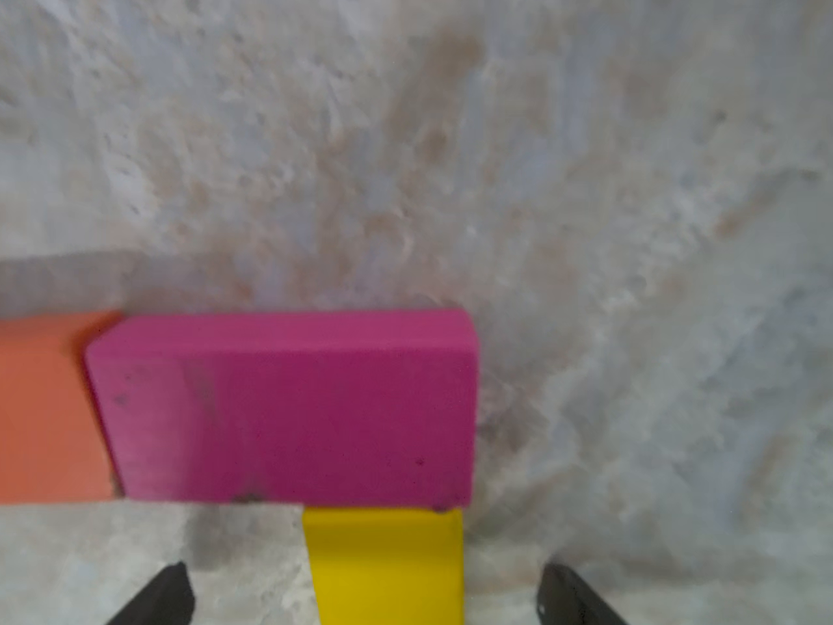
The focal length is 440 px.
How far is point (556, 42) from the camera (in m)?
0.065
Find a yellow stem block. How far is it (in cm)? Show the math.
Location: (389, 613)
Edge pixels: (320, 621), (464, 618)
Size in pixels = sqrt((464 - 320)**2 + (621 - 618)**2) = 144 px
Actual size ~ 3.1 cm
Distance = focal length * actual size / size in pixels = 440 * 3.1 / 144 = 9.5 cm
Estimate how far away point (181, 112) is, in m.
0.071
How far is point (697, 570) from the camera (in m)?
0.101
